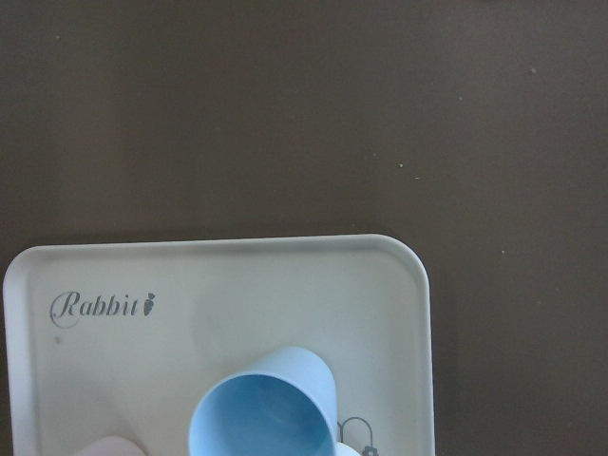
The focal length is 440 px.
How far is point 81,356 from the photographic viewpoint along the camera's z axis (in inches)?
12.92

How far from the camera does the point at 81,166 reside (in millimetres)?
325

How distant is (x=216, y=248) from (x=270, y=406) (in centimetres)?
11.2

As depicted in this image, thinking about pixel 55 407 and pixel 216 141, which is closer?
pixel 216 141

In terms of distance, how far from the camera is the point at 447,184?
0.278 m

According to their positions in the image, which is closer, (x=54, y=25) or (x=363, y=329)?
(x=363, y=329)

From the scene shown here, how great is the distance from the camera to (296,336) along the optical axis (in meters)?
0.297

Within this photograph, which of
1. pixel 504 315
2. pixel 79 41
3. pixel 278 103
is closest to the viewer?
pixel 504 315

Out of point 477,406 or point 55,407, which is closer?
point 477,406

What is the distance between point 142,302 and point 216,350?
0.064 metres

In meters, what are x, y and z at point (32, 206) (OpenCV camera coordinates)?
(-0.207, -0.015, 0.333)

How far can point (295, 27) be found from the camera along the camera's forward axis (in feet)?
0.962

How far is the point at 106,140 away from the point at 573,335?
338 mm

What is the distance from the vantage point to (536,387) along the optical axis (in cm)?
27.2

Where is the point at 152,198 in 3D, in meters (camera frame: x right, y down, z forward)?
(-0.110, -0.020, 0.315)

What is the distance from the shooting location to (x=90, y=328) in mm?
326

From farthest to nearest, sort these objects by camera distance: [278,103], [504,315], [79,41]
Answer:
[79,41]
[278,103]
[504,315]

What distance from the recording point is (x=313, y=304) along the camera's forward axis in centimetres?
29.4

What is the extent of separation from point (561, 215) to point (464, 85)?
99 millimetres

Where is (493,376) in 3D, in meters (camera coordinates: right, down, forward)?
(0.118, 0.094, 0.276)

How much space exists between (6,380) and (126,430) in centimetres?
11.0

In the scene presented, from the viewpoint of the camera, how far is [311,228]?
11.61 inches

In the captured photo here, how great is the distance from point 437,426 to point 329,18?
27.5 cm
